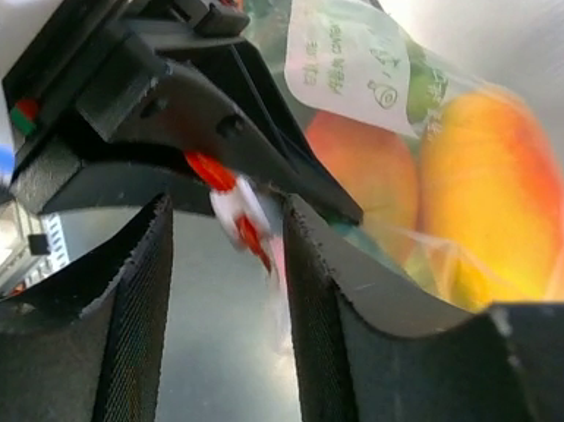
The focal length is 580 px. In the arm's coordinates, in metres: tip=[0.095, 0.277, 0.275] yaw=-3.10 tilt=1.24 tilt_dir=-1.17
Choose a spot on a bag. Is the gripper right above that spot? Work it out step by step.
Bag: pixel (443, 157)
Where the gripper would land: (412, 227)
Error right in the picture ~ 0.007 m
Error up in the picture ~ 0.029 m
Picture right, in the arm's axes = (cos(yaw), sin(yaw)) = (cos(-3.10), sin(-3.10)) = (-0.999, -0.042)
Picture up, in the arm's axes = (-sin(yaw), cos(yaw)) = (0.042, -0.999)
Move = error right * picture right + error up * picture up = 0.007 * (-0.999, -0.042) + 0.029 * (0.042, -0.999) = (-0.006, -0.029) m
Target = tip + move = (0.095, 0.277) + (-0.006, -0.029) = (0.089, 0.248) m
Length of the move = sqrt((-0.006)**2 + (-0.029)**2) = 0.030 m
Lined up (within 0.02 m)? 0.030 >= 0.02, so no
